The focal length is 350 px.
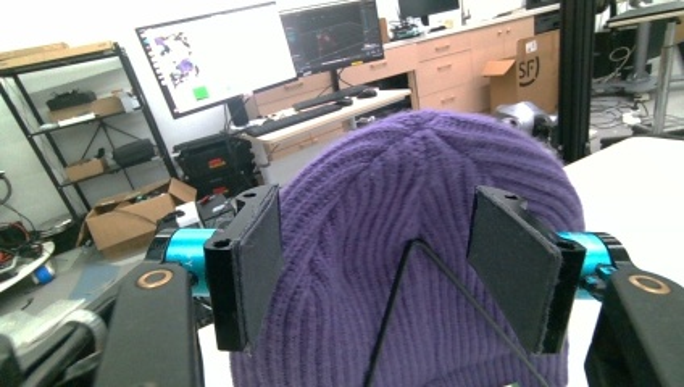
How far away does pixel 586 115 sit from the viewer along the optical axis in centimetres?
134.6

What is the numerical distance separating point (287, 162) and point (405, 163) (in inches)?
69.44

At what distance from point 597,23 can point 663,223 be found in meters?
3.813

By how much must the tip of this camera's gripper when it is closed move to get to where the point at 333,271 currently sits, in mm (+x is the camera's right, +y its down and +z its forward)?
(-14, 24, 23)

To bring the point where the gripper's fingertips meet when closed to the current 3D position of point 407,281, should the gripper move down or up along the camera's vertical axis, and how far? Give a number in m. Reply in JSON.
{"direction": "down", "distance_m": 0.037}

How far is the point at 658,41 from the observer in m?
2.895

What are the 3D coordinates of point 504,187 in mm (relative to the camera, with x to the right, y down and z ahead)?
(68, -2, 145)

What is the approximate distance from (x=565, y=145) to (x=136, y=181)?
2.888 meters

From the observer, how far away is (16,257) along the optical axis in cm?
204.2

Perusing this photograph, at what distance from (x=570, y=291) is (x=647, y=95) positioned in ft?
12.853

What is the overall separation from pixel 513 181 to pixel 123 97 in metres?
2.835

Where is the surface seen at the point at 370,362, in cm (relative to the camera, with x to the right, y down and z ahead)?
(1.4, 8.2, 16.9)

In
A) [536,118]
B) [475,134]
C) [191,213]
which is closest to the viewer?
[475,134]

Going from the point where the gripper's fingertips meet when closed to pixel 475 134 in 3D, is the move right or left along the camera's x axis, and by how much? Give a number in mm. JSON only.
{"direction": "right", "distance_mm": 40}

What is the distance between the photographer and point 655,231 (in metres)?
0.391

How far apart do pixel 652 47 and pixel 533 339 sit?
4032 mm

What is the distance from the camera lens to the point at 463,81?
301.6 cm

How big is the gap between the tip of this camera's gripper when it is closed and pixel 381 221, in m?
0.031

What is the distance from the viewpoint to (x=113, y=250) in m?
2.218

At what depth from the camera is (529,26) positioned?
3.065 metres

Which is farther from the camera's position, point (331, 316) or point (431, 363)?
point (431, 363)

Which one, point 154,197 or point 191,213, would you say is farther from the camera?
point 154,197

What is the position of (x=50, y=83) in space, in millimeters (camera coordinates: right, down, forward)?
(-2041, -769, 2438)

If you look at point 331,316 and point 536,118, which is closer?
point 331,316

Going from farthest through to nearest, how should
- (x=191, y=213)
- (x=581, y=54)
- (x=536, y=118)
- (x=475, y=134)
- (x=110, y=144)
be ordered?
(x=110, y=144) → (x=536, y=118) → (x=191, y=213) → (x=581, y=54) → (x=475, y=134)

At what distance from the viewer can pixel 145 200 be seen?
7.179ft

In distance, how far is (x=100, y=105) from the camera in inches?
95.75
